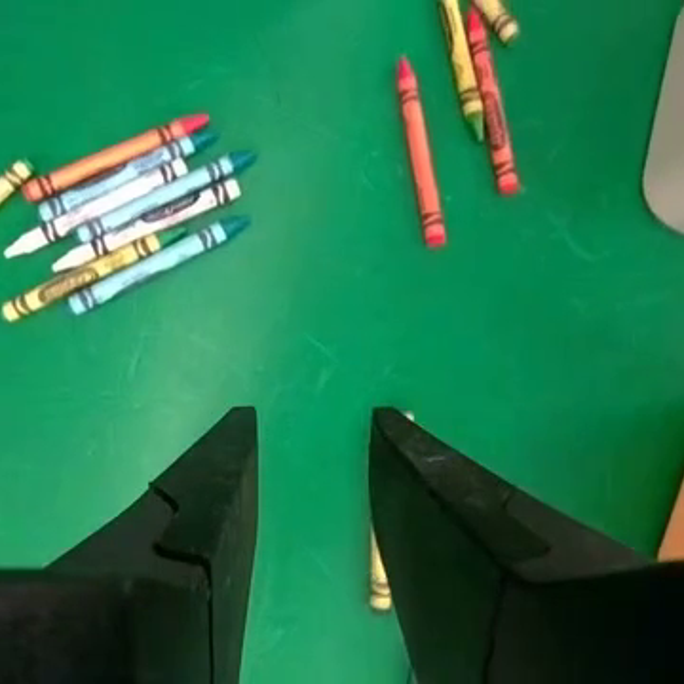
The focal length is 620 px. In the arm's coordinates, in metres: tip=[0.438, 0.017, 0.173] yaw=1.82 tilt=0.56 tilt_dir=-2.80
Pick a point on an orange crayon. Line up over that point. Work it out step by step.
Orange crayon: pixel (407, 82)
Going straight down, the gripper lands at: (311, 458)
Offset right in the image ≈ 0.048 m
Offset up in the image ≈ 0.173 m
Image right, in the arm's axes = (cos(yaw), sin(yaw)) = (cos(1.82), sin(1.82)) = (-0.247, 0.969)
Image up, in the arm's axes = (-sin(yaw), cos(yaw)) = (-0.969, -0.247)
Move = offset right * image right + offset up * image up = 0.048 * (-0.247, 0.969) + 0.173 * (-0.969, -0.247) = (-0.179, 0.004) m
Goal = tip + move = (0.438, 0.017) + (-0.179, 0.004) = (0.259, 0.021) m
Distance to move = sqrt((-0.179)^2 + 0.004^2) = 0.179 m
Lined up to begin with (within 0.02 m)? 0.179 >= 0.02, so no
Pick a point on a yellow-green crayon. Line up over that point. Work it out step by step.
Yellow-green crayon: pixel (0, 189)
Going straight down, the gripper lands at: (311, 458)
Offset right in the image ≈ -0.143 m
Offset up in the image ≈ 0.124 m
Image right, in the arm's axes = (cos(yaw), sin(yaw)) = (cos(1.82), sin(1.82)) = (-0.247, 0.969)
Image up, in the arm's axes = (-sin(yaw), cos(yaw)) = (-0.969, -0.247)
Move = offset right * image right + offset up * image up = -0.143 * (-0.247, 0.969) + 0.124 * (-0.969, -0.247) = (-0.085, -0.169) m
Goal = tip + move = (0.438, 0.017) + (-0.085, -0.169) = (0.353, -0.152) m
Distance to move = sqrt((-0.085)^2 + (-0.169)^2) = 0.189 m
Lined up to begin with (within 0.02 m)? 0.189 >= 0.02, so no
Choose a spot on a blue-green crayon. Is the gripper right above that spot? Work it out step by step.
Blue-green crayon: pixel (225, 228)
Going straight down, the gripper lands at: (311, 458)
Offset right in the image ≈ -0.038 m
Offset up in the image ≈ 0.103 m
Image right, in the arm's axes = (cos(yaw), sin(yaw)) = (cos(1.82), sin(1.82)) = (-0.247, 0.969)
Image up, in the arm's axes = (-sin(yaw), cos(yaw)) = (-0.969, -0.247)
Move = offset right * image right + offset up * image up = -0.038 * (-0.247, 0.969) + 0.103 * (-0.969, -0.247) = (-0.090, -0.062) m
Goal = tip + move = (0.438, 0.017) + (-0.090, -0.062) = (0.348, -0.045) m
Distance to move = sqrt((-0.090)^2 + (-0.062)^2) = 0.109 m
Lined up (within 0.02 m)? 0.109 >= 0.02, so no
